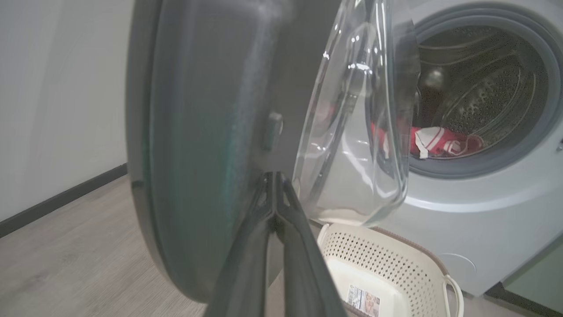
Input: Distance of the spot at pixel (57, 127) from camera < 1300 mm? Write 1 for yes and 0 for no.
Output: 1
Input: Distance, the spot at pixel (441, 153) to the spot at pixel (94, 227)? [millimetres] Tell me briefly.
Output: Best guess: 1020 mm.
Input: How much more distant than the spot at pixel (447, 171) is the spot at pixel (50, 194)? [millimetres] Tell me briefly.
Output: My estimate is 163 mm.
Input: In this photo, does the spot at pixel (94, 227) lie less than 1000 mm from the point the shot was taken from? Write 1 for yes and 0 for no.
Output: 1
